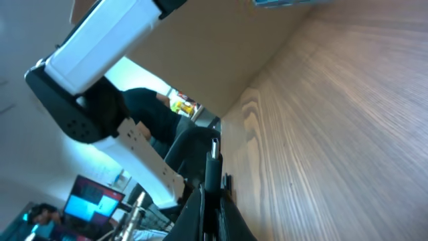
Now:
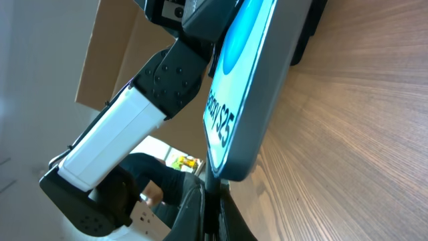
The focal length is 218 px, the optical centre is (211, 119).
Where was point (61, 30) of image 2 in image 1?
out of view
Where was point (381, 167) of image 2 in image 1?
[374, 118]
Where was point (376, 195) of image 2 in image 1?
[361, 145]
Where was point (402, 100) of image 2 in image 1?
[420, 50]
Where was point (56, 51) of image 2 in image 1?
out of view
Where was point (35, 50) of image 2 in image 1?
out of view
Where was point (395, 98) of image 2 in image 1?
[412, 48]
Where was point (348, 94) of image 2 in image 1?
[361, 43]
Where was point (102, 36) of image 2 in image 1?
out of view
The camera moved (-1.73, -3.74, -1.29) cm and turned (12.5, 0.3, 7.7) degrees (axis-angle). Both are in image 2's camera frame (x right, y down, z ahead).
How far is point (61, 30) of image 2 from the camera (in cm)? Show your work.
Same point in image 1: out of view, so can't triangulate
Depth by eye ≈ 249.2 cm
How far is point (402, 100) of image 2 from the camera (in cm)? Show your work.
Same point in image 1: (420, 50)
Lens distortion: small
With the camera's turn undone = (420, 50) rotated by (-12.5, -0.3, -7.7) degrees = (399, 75)
Disparity in y = 75 − 100 = -25 px
Pixels from centre = 75 − 119 = -44 px
Depth = (focal length × move down − pixels from centre × move ahead) ÷ disparity = (218 × (-3.74) − (-44) × (-1.29)) ÷ (-25) = (-815.32 − 56.76) ÷ (-25) = -872.08 ÷ (-25) = 34.9 cm
